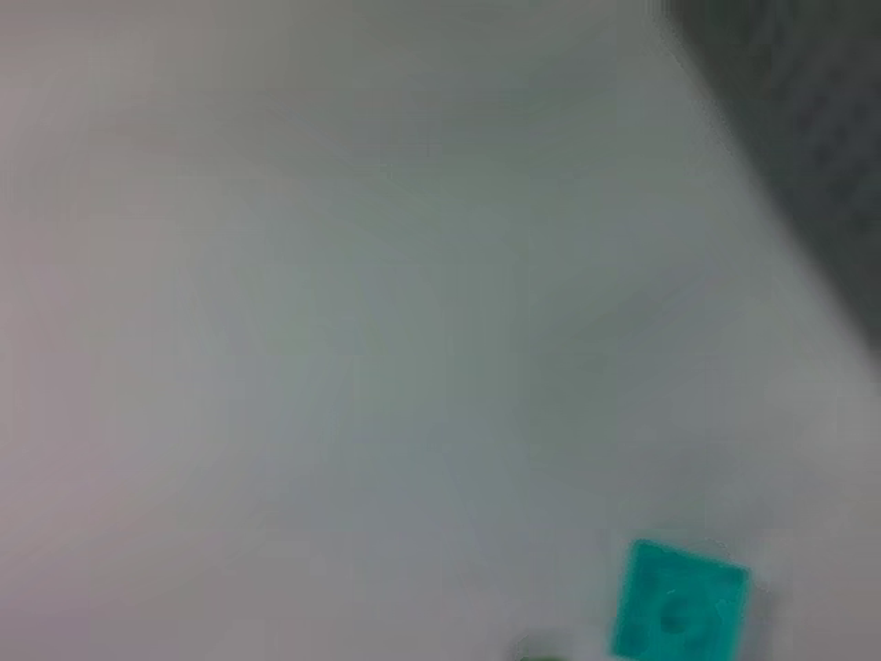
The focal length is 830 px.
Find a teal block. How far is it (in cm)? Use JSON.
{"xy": [683, 599], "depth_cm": 23.2}
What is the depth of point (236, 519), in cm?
25.1
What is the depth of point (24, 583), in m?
0.249
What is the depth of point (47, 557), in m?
0.251
